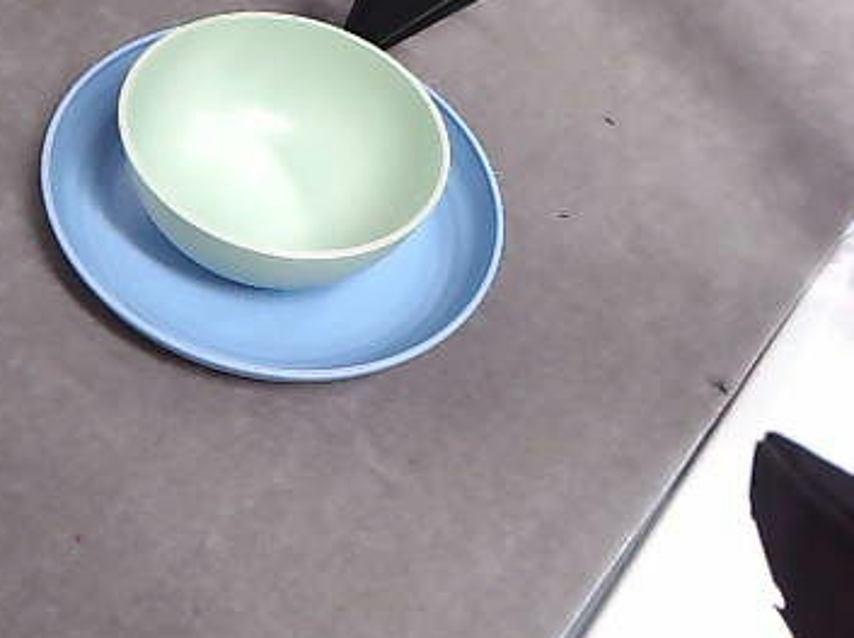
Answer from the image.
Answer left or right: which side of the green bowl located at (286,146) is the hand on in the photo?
right
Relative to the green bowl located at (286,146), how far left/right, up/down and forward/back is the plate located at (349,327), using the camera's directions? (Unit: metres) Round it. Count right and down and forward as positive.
[0.03, 0.08, -0.05]
